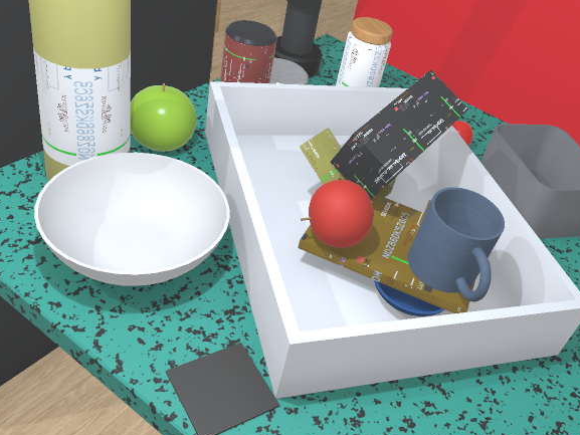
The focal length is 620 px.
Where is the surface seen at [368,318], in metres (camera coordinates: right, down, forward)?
(0.078, 0.101, 0.612)

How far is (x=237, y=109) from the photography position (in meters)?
0.79

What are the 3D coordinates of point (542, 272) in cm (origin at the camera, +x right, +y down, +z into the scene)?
(26.0, 5.7, 62.1)

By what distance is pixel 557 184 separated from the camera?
2.760ft

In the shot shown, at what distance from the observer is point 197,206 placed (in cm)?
66.4

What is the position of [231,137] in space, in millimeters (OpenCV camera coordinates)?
(-64, -89, 684)

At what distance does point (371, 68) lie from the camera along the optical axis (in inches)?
32.39

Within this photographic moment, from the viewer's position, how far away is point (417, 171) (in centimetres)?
82.5

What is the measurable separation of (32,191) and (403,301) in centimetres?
40.9

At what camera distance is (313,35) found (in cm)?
94.7

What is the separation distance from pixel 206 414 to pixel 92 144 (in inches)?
11.79

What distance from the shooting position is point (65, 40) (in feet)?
1.85

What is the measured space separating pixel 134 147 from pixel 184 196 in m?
0.14

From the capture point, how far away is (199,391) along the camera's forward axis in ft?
1.72

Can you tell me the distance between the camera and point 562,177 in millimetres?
831

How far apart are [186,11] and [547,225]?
0.81m
